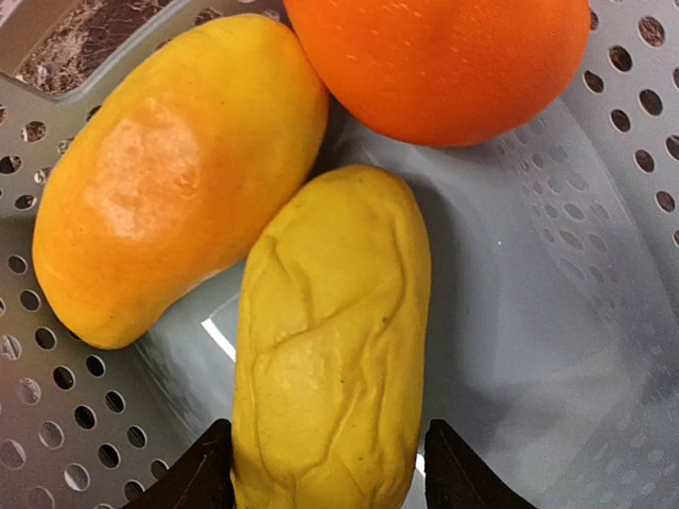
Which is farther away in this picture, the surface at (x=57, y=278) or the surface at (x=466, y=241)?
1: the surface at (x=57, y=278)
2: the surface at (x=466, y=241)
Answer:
2
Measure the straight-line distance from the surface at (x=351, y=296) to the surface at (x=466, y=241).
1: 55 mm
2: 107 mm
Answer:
1
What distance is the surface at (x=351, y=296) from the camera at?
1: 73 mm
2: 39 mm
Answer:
1
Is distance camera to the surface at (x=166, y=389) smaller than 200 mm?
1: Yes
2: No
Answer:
1
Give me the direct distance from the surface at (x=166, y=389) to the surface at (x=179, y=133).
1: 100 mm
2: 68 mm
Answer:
1
